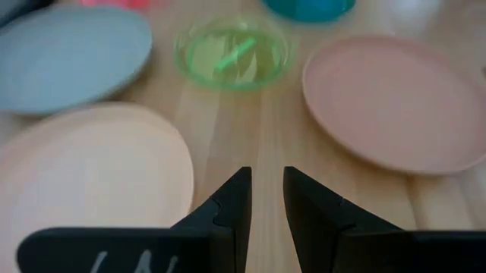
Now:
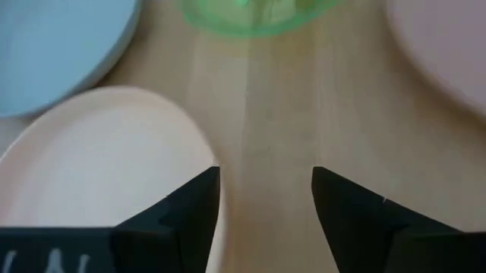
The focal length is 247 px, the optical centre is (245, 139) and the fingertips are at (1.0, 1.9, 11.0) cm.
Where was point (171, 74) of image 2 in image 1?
[163, 106]
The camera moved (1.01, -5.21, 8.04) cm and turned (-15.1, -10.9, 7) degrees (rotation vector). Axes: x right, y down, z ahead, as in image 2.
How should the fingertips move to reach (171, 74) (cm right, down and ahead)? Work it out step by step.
Same point in image 1: (163, 106)
Lens distortion: small
With the camera's turn undone = (163, 106) rotated by (15.1, 10.9, -7) degrees = (202, 47)
Parallax in x = 202 − 171 = 31 px
Pixels from centre = 202 − 245 = -43 px
Depth = (focal length × move right − pixels from centre × move ahead) / parallax = (247 × 1.01 − (-43) × 8.04) / 31 = (249.47 − (-345.72)) / 31 = 595.19 / 31 = 19.2 cm
Right of the camera = (x − centre x) × depth / focal length = (171 − 245) × 19.2 / 247 = -5.8 cm
Down from the camera = (y − centre y) × depth / focal length = (74 − 139) × 19.2 / 247 = -5.1 cm
Offset = (right, down, depth) − fingertips = (-5.8, -5.1, 19.2) − (1.0, 1.9, 11.0) = (-6.8, -7.0, 8.2) cm
Would closing now pinch that exact spot? no
